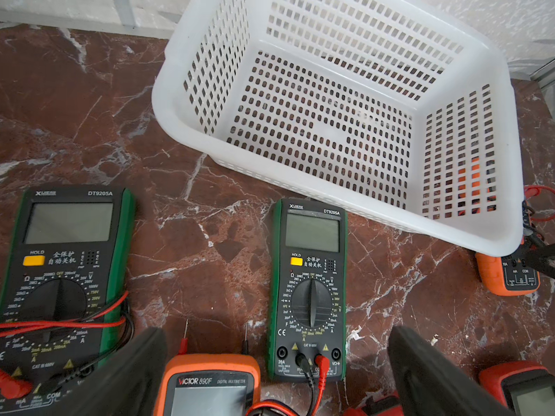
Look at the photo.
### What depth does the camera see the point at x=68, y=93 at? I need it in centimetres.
The point at x=68, y=93 appears at a camera distance of 26.3cm.

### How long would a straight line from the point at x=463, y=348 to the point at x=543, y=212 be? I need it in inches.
The distance of the point at x=463, y=348 from the point at x=543, y=212 is about 11.1in.

